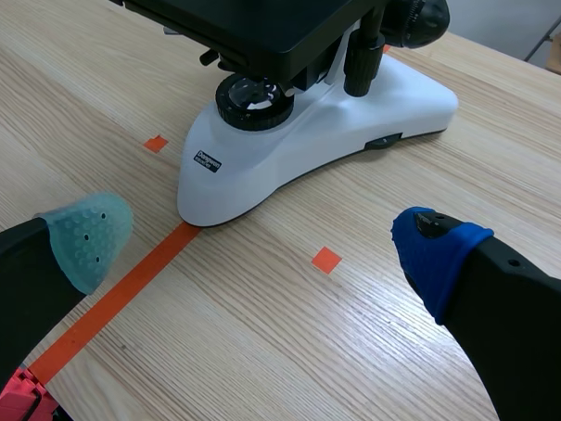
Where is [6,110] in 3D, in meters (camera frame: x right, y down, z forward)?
(-0.307, -0.112, 0.409)

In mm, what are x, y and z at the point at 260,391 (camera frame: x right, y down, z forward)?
(-15, 130, 258)

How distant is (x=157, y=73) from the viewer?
1.459ft

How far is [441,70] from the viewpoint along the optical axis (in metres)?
0.463

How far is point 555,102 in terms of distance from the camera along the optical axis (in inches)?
16.88

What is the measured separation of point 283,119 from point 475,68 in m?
0.322

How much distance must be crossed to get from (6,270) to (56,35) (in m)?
0.535

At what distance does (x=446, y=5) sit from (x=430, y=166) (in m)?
0.150

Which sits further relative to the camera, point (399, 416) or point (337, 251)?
point (337, 251)

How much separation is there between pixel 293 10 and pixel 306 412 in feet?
0.827

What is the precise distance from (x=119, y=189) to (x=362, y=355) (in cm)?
26.4

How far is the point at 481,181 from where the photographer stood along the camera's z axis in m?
0.362

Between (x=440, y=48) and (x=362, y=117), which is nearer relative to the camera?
(x=362, y=117)

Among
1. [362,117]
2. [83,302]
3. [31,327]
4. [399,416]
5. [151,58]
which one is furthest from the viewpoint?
[151,58]

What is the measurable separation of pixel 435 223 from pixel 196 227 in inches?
10.25

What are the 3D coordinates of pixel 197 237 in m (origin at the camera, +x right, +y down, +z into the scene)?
(-0.074, 0.024, 0.323)

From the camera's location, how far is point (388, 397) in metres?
0.256

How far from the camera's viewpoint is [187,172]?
11.80 inches

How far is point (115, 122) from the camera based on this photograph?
399 millimetres

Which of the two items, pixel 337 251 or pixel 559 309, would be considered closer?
pixel 559 309

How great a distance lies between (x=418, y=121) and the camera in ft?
1.197

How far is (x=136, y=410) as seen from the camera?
0.824ft

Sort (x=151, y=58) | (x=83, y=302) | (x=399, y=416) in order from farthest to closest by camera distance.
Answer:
(x=151, y=58)
(x=83, y=302)
(x=399, y=416)
